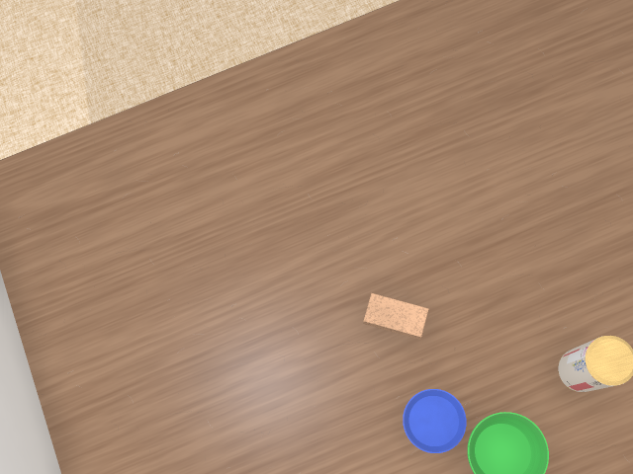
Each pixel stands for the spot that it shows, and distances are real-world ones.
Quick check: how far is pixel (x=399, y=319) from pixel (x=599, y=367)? 24.2 cm
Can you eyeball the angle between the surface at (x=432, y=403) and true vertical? 90°
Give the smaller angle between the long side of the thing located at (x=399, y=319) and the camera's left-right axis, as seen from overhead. 16°
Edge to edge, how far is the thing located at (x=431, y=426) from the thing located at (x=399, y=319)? 6.2 cm
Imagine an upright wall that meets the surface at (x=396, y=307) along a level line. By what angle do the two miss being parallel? 90°
